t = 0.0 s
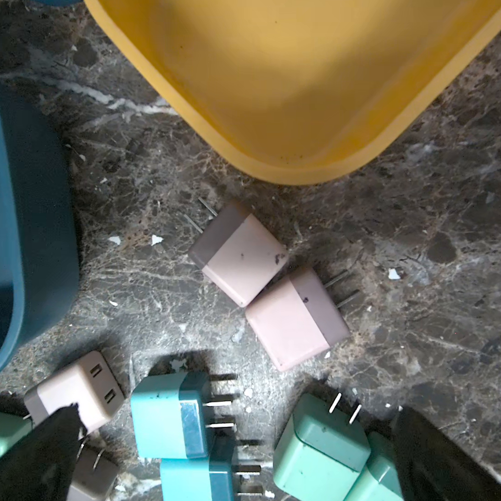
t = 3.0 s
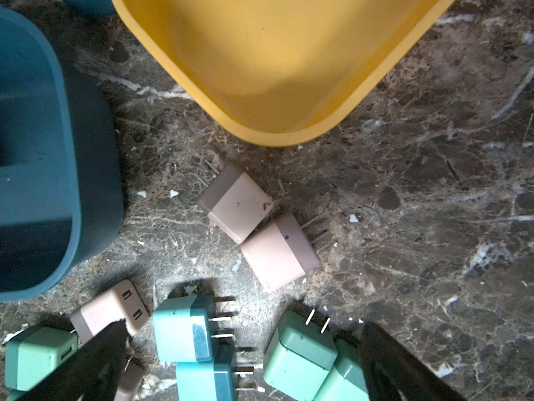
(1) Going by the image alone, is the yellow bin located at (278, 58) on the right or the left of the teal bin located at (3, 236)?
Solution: right
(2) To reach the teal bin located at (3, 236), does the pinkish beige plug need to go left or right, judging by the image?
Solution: left
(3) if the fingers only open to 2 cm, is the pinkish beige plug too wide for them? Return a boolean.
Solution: True
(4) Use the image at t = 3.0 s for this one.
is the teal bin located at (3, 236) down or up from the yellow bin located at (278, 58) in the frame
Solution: down
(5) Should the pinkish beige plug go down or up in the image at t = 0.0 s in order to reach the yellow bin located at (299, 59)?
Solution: up
